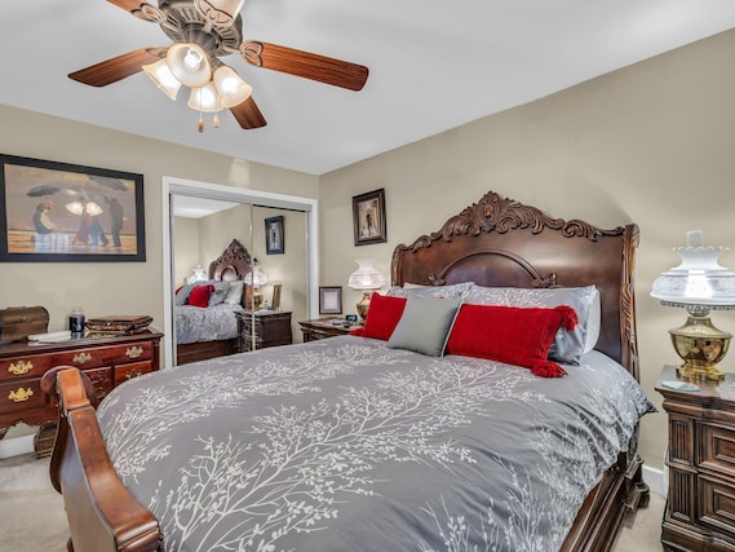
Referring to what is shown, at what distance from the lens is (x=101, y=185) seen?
2979 millimetres

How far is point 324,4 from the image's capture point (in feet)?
5.63

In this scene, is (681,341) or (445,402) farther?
(681,341)

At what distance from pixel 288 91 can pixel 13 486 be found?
298 centimetres

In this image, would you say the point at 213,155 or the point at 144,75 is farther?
the point at 213,155

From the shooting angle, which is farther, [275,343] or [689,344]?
[275,343]

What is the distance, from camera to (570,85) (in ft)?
8.18

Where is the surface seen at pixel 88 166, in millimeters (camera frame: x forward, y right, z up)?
(2931, -2212, 869)

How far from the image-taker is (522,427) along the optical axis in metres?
1.20

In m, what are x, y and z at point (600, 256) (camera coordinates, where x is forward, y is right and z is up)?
(2.30, 1.41, 0.12)

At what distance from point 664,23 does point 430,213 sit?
6.13ft

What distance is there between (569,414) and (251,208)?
3.52 m

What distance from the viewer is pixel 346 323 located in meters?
3.61

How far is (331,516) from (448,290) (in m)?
2.09

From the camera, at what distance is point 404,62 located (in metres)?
2.19

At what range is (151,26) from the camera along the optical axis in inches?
71.8

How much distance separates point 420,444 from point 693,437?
1.43 m

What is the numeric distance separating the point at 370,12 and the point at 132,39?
49.0 inches

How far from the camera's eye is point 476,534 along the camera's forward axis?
843mm

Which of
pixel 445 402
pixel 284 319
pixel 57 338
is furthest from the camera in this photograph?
pixel 284 319

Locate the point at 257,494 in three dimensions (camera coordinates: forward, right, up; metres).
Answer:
(0.78, -0.23, -0.46)

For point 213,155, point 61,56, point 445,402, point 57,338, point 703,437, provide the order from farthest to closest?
point 213,155
point 57,338
point 61,56
point 703,437
point 445,402

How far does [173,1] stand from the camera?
135cm
